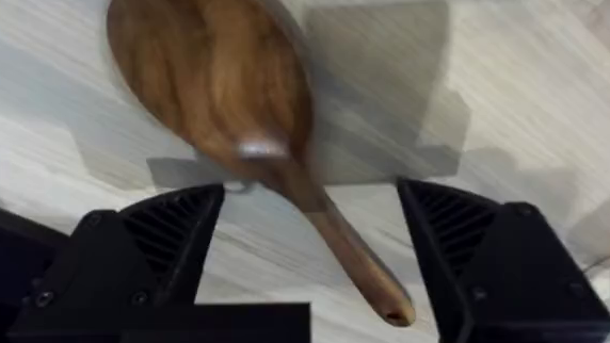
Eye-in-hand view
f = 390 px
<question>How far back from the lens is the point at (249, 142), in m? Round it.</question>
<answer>The camera is 0.17 meters from the point at (249, 142).</answer>
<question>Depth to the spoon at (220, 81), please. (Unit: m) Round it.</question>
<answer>The camera is 0.16 meters from the spoon at (220, 81).</answer>
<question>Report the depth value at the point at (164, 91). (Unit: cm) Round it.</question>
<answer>Maybe 16 centimeters.</answer>
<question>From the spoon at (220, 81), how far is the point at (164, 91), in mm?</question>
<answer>Roughly 23 millimeters.</answer>
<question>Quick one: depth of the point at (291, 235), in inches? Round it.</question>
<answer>9 inches from the camera.</answer>
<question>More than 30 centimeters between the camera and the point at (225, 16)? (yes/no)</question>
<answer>no</answer>
